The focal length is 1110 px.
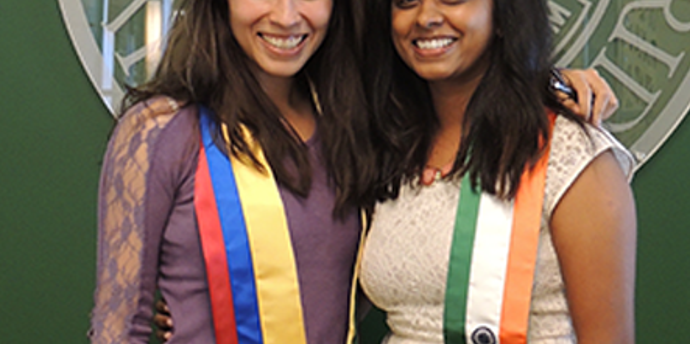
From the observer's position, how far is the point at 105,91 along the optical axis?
5.81 feet

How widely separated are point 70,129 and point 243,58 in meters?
0.52

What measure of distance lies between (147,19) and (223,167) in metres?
0.50

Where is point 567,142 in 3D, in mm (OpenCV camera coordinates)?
(260, -35, 1296)

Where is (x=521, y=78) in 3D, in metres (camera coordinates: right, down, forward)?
(0.21, -0.11, 1.32)

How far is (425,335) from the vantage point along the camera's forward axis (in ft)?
4.43

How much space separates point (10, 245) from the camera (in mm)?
1807

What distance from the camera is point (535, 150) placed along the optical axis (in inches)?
51.0

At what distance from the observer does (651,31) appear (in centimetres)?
178

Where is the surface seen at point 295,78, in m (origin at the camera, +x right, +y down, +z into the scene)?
(-0.07, -0.12, 1.47)

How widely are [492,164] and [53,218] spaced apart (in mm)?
823

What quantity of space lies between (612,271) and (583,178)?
0.11m

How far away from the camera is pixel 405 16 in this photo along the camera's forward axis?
1.35 metres

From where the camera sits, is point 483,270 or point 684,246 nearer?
point 483,270

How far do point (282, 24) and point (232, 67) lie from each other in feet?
0.31

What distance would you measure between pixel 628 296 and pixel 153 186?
56cm

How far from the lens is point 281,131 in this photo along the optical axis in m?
1.39

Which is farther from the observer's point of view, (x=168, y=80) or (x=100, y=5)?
(x=100, y=5)

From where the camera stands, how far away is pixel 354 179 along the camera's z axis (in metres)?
1.39

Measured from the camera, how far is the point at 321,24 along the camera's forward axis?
136cm
